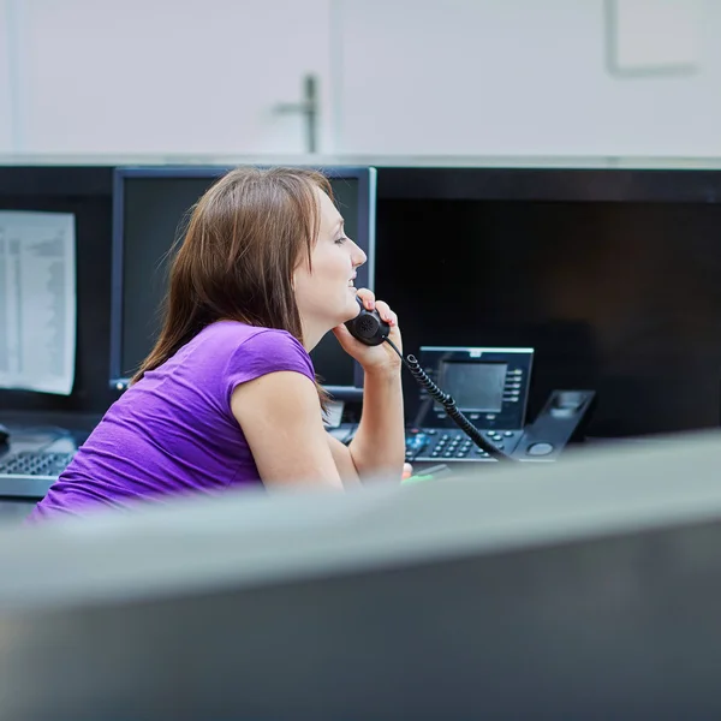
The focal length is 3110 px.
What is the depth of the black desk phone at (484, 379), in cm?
431.1
